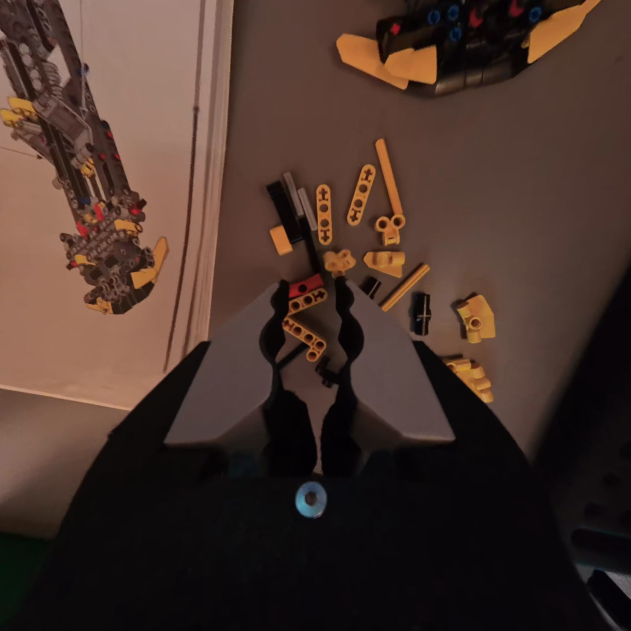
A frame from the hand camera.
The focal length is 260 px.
**Question:** How much distance separates the camera from the spot at column 441, row 49? Measure in cm. Answer in a sentence.
**Answer:** Its depth is about 11.7 centimeters.

**Question:** Is the spot at column 37, row 484 at less than 8 centimeters from the camera? Reply YES or NO.
**Answer:** NO

**Question:** Tell me how far into the scene the grey table at column 495, row 170 sits, measured from the camera. Measure in cm. Tell me briefly.
**Answer:** 14.3 centimeters from the camera.

**Question:** Now determine: the spot at column 513, row 126 or the spot at column 85, row 316, which is farther from the camera? Tell me briefly.
**Answer:** Farther: the spot at column 85, row 316

**Question:** What is the Euclidean distance between the spot at column 85, row 316 and the grey table at column 495, row 170? Measure in cm. Tell me briefly.
**Answer:** Close to 25.4 centimeters.

**Question:** please estimate depth for the spot at column 108, row 23
Measure in cm. Tell me briefly.
**Answer:** Close to 12.5 centimeters.

**Question:** Kindly provide the distance between the spot at column 37, row 484 and the spot at column 513, row 126. Measure in cm. Tell me briefly.
**Answer:** Straight line: 38.2 centimeters.

